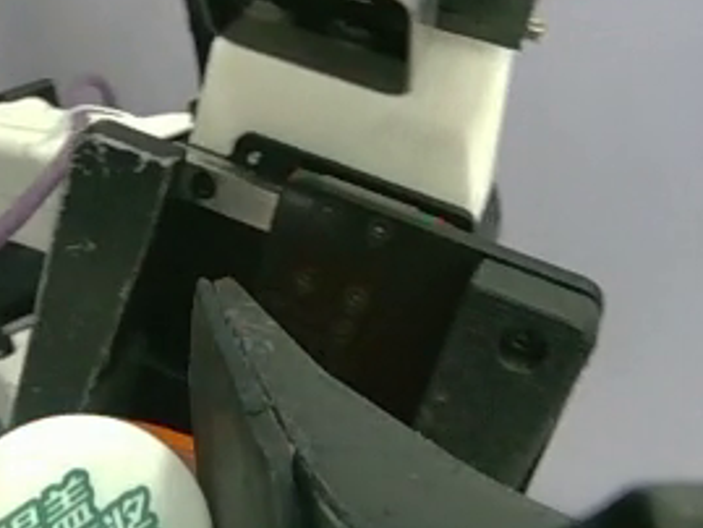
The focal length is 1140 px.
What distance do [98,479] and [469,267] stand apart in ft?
0.33

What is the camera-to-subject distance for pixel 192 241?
22.1 cm

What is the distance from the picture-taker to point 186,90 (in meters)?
0.71

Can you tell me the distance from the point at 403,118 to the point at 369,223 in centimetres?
2.4

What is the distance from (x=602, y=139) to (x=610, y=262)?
0.09m

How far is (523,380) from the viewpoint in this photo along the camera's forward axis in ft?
0.67

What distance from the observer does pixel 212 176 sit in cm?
21.7

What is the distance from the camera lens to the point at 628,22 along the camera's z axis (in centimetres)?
62.4

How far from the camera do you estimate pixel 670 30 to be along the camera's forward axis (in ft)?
2.04

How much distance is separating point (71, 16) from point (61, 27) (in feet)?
0.04

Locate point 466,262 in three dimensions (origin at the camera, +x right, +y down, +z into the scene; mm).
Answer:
(19, -1, 210)

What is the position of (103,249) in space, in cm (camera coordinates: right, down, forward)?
(-4.8, -0.3, 21.7)

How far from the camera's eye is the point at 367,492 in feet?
0.27

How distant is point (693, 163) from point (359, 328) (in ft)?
1.61

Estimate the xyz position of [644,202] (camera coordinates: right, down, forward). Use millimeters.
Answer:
(160, -36, 690)

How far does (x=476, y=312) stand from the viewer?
0.666ft

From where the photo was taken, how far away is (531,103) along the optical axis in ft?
2.18

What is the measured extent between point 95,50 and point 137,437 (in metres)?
0.61
